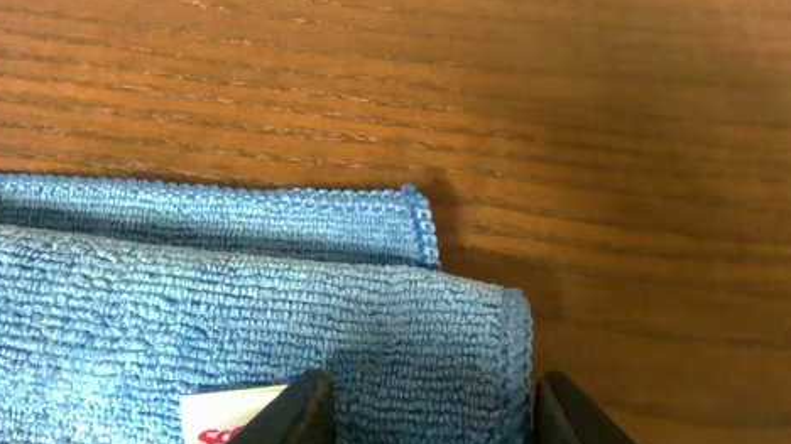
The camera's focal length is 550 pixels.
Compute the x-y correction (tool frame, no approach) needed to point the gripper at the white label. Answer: left 3.7 cm and up 0.0 cm
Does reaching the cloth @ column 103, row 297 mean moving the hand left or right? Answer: left
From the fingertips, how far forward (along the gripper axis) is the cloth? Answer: ~1.1 cm
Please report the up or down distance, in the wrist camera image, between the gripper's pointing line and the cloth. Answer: up 1.6 cm
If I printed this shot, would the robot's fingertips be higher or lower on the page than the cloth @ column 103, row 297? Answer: lower
